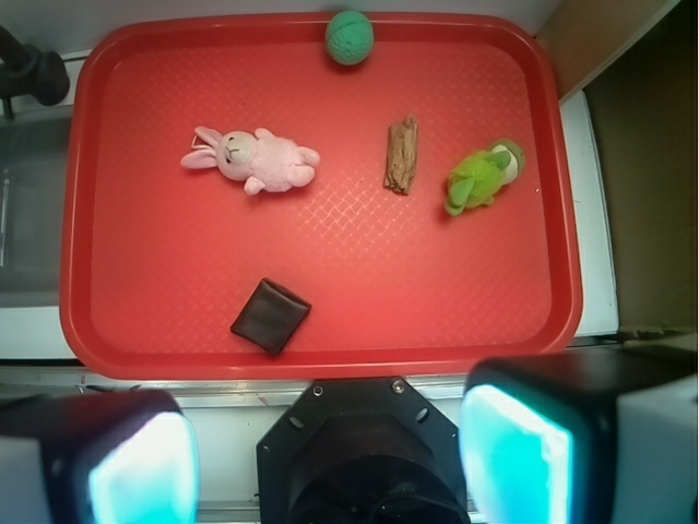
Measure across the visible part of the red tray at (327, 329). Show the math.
True size: about 41.4 cm
Opposite edges: (66, 199), (570, 193)
Apparent size = sqrt((570 - 66)^2 + (199 - 193)^2) = 504 px
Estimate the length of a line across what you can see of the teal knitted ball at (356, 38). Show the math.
True size: about 4.0 cm
Opposite edges: (326, 38), (374, 38)
Apparent size = 374 - 326 = 48 px
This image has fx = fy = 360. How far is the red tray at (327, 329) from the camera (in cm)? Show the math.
Distance = focal length * true size / apparent size = 360 * 41.4 / 504 = 29.6 cm
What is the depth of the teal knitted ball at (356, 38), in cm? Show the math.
Distance = focal length * true size / apparent size = 360 * 4.0 / 48 = 30.0 cm
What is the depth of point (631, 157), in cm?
28.0
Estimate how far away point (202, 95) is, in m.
0.31
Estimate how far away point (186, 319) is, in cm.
28.8
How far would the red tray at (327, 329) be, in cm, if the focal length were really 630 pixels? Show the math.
Distance = focal length * true size / apparent size = 630 * 41.4 / 504 = 51.8 cm
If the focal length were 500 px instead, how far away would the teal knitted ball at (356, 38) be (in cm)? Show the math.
Distance = focal length * true size / apparent size = 500 * 4.0 / 48 = 41.7 cm
